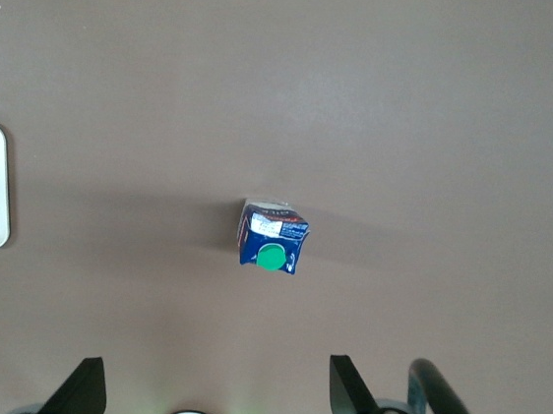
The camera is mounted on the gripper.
### Tell me whether the jaws would still fall short of the milk at [270, 241] once pushed 600 mm along their axis. Write 1 for yes and 0 for no.
0

### Find the gripper displacement, left-right and up-down in the camera view, that aligns it with the milk at [270, 241].
Lining up the fingers on the milk at [270, 241] means moving them 46 mm to the right and 6 mm up.

